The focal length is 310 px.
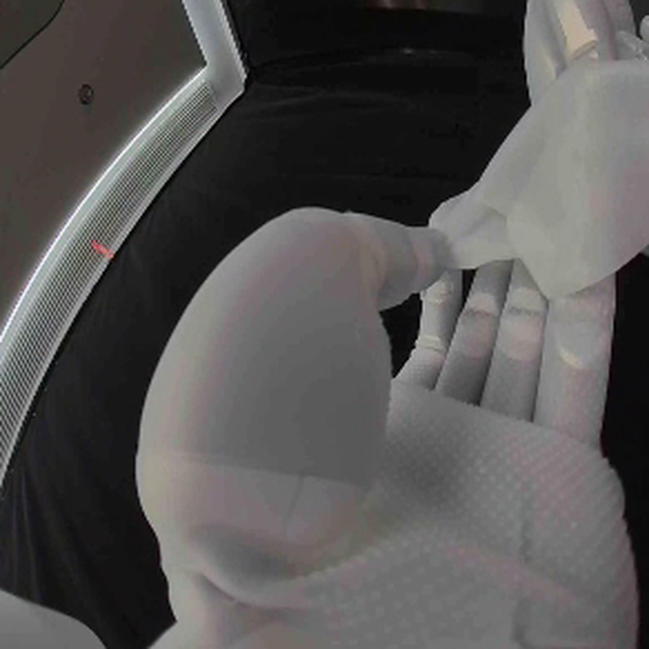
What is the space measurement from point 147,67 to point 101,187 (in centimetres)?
51.0

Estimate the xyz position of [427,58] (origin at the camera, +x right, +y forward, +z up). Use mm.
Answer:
(403, 978, 845)

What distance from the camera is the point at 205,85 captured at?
134.6 centimetres

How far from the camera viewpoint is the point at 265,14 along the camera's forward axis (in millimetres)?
1214

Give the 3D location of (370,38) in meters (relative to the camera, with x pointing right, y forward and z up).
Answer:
(0.176, 1.066, 0.982)

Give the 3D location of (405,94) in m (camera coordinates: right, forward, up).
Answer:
(0.285, 0.942, 0.660)

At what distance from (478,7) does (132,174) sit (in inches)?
63.89

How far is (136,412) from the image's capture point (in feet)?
2.694

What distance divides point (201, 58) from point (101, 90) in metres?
0.561

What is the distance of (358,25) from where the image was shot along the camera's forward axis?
1050mm

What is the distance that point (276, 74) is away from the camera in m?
1.388

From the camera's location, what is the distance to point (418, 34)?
952mm

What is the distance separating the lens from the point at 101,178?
116.8 cm

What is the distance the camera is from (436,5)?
0.843 metres

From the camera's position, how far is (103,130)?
1.090 meters

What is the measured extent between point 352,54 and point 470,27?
554 mm
